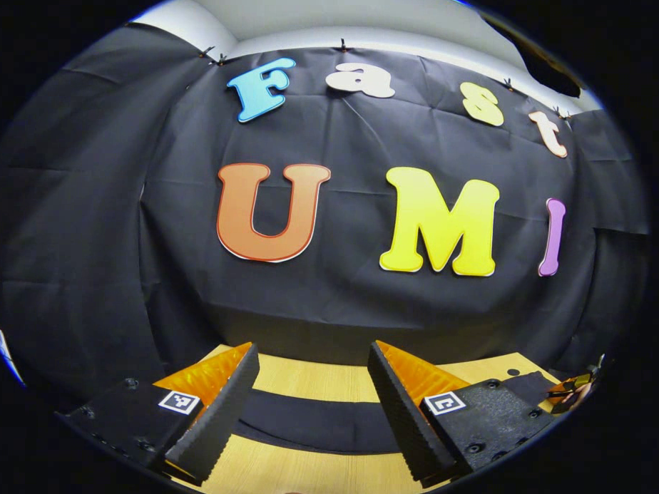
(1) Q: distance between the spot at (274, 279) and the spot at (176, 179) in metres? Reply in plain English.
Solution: Estimated: 0.453 m.
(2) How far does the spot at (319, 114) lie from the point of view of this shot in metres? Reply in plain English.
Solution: Around 0.555 m.
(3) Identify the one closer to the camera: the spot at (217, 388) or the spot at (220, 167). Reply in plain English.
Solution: That's the spot at (217, 388).
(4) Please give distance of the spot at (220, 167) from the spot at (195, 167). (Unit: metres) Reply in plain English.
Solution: Just about 0.084 m.
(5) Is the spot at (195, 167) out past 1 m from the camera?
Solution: no
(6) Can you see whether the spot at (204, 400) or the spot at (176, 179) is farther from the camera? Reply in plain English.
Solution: the spot at (176, 179)
